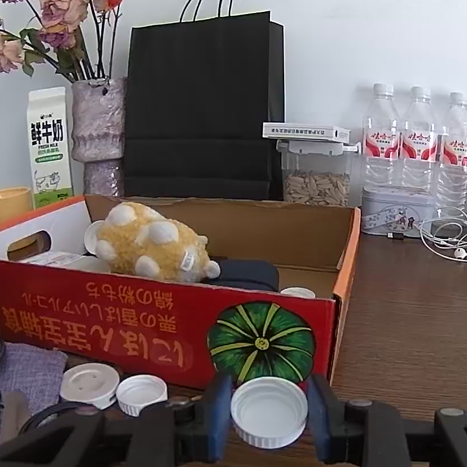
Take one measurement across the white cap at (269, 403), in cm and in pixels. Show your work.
Physical size ≈ 2.3 cm
Endpoints: (269, 376), (269, 449)
Size in the image = 449 - 376 = 73 px
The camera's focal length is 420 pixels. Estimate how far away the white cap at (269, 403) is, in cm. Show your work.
Distance = focal length · physical size / size in the image = 420 · 2.3 / 73 = 13.2 cm
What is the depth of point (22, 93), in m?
0.775
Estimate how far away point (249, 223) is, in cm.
43.5
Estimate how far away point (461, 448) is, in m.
0.072
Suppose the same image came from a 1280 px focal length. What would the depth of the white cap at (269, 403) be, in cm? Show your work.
Distance = focal length · physical size / size in the image = 1280 · 2.3 / 73 = 40.3 cm
